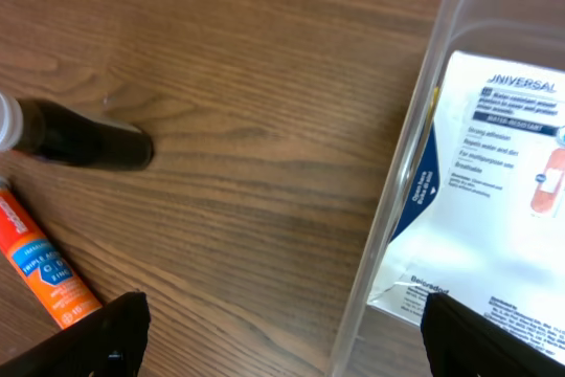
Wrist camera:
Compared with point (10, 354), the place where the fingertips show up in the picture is higher.
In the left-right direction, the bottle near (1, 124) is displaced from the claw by 127mm to the left.
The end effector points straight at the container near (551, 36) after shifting 151mm to the right and 70mm up.
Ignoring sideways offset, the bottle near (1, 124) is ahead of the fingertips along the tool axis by 77mm.
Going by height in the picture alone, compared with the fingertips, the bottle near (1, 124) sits higher.
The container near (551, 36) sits 188mm from the camera.
